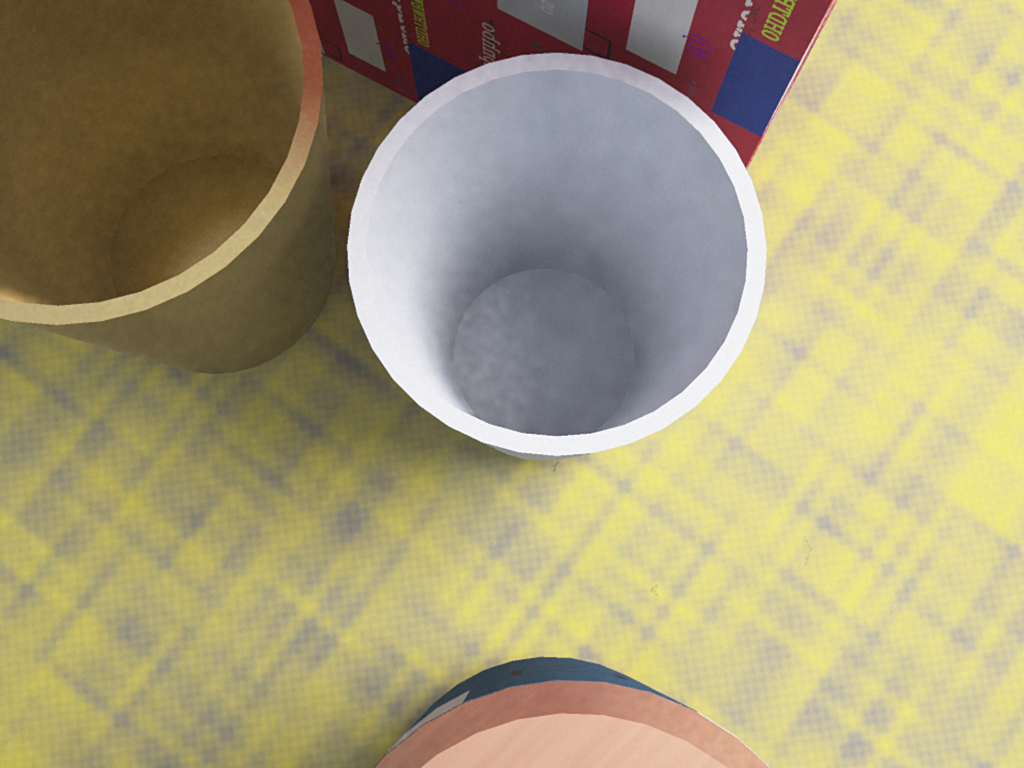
1. is the surface at <675, 300> more distant from the lens than the surface at <808, 72>
Nope.
2. Looking at this photo, what's the depth of the cup at <556, 254>, in m?
About 0.274 metres.
3. Please tell me the depth of the surface at <148, 174> as seen from the camera. Answer in m.
About 0.284 metres.
4. In this image, is the surface at <552, 442> over 0.1 metres away from the camera?
Yep.
